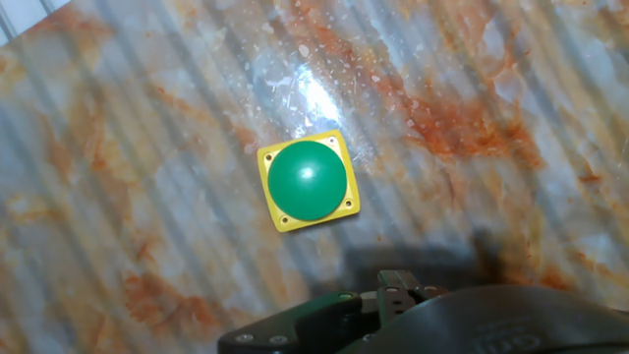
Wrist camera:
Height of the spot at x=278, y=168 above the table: 3.5 in
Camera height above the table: 16.6 in
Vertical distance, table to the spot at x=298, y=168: 3.6 in
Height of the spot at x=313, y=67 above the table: 0.0 in
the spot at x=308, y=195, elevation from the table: 3.5 in
